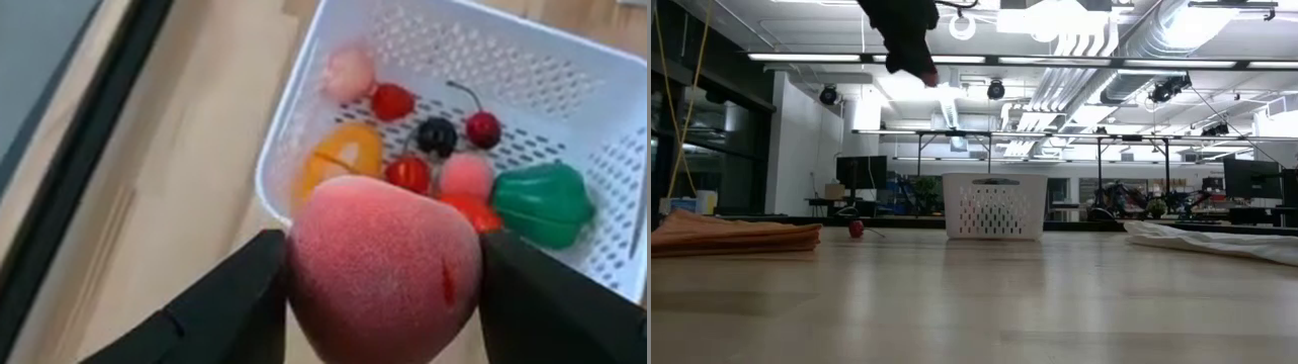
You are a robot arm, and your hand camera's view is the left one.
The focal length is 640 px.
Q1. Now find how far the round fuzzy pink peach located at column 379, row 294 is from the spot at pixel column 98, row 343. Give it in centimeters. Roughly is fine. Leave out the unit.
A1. 32

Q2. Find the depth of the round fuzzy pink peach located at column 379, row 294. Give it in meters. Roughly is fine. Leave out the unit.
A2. 0.09

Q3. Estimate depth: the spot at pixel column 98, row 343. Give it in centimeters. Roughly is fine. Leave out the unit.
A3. 37

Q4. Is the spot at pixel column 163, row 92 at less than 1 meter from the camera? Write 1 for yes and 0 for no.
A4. 1

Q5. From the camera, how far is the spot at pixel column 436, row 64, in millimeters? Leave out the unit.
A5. 397

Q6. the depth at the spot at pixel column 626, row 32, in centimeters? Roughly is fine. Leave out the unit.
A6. 44

